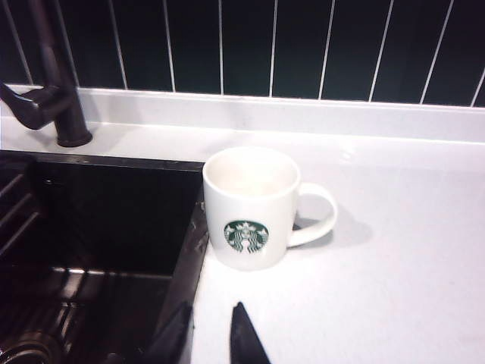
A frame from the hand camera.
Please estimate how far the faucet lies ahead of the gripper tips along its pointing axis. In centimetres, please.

~35.0 cm.

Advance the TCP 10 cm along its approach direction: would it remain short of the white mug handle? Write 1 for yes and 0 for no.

1

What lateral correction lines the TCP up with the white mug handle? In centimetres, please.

Right: 6.1 cm.

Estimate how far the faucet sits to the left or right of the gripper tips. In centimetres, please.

Left: 25.7 cm.

